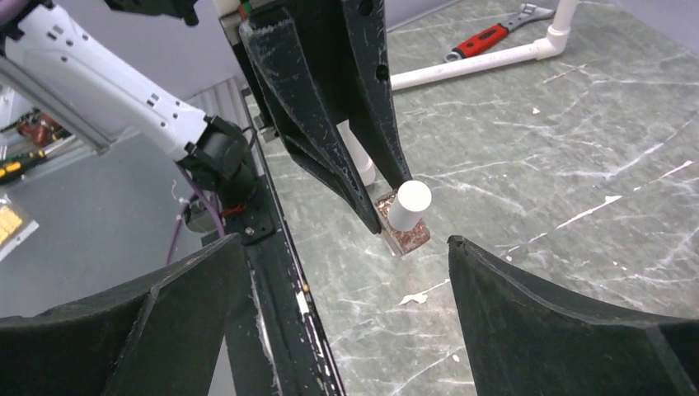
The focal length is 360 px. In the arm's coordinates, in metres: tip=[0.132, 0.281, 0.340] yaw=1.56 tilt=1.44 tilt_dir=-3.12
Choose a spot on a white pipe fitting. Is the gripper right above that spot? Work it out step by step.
White pipe fitting: at (411, 201)
Spot straight below the gripper: (406, 359)
Gap right in the picture ≈ 0.030 m
Gap up in the picture ≈ 0.020 m
Picture right, in the arm's axes = (cos(yaw), sin(yaw)) = (cos(1.56), sin(1.56)) = (0.011, 1.000)
Picture up, in the arm's axes = (-sin(yaw), cos(yaw)) = (-1.000, 0.011)
Move = gap right · picture right + gap up · picture up = 0.030 · (0.011, 1.000) + 0.020 · (-1.000, 0.011) = (-0.020, 0.030) m
Target = tip + move = (0.132, 0.281) + (-0.020, 0.030) = (0.112, 0.311) m
Length of the move = √((-0.020)² + 0.030²) = 0.036 m
Lined up (within 0.02 m)? 0.036 ≥ 0.02, so no
